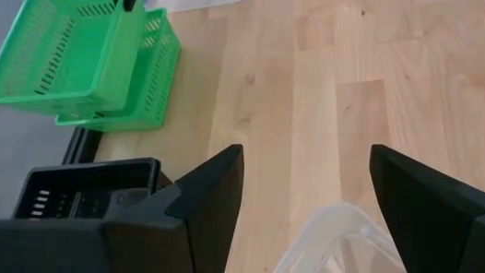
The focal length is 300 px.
the black basket near <73, 191> lateral position vs fingertips ... Left by 24cm.
fingertip-to-green basket near <61, 73> lateral offset ... Left by 27cm.
TCP to the black basket near <73, 191> along tool axis ... 18cm.
the black basket near <73, 191> vertical displacement from gripper boresight, wrist camera ... Down by 14cm.
remaining end effector advance to the green basket near <61, 73> ... 24cm.
